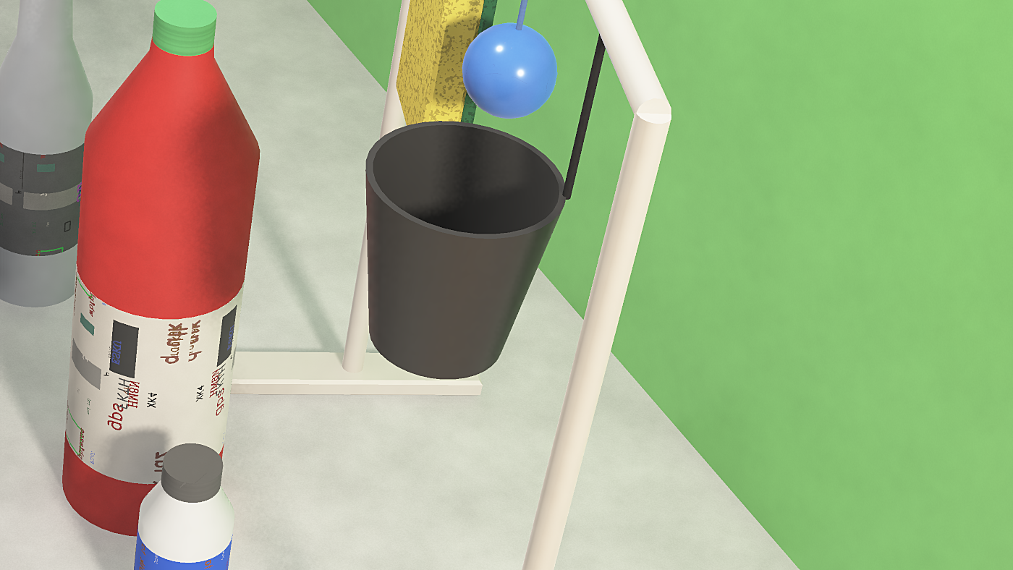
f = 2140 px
Is the distance from the camera to the ball at (509, 71) greater than the distance to pixel (184, 361)? (Y/N)

N

Which is further off, the cup at (446, 274) or the bottle at (157, 270)? Use a full sentence.

Of the pair the cup at (446, 274) and the bottle at (157, 270), the one farther out is the bottle.

Which of the two, pixel (111, 192) or pixel (44, 395), is further from the camera? Use a full sentence.

Out of pixel (111, 192) and pixel (44, 395), the one further from the camera is pixel (44, 395).

between pixel (577, 86) and pixel (147, 281) which is further from camera
Use a full sentence.

Comparing how far pixel (577, 86) and pixel (147, 281) are from the camera, the farther is pixel (577, 86).

How far would I have to move to get from the ball at (509, 71) to the bottle at (157, 270) in a straight line? Use a full sentence.

The 3D distance between the ball at (509, 71) and the bottle at (157, 270) comes to 0.238 m.

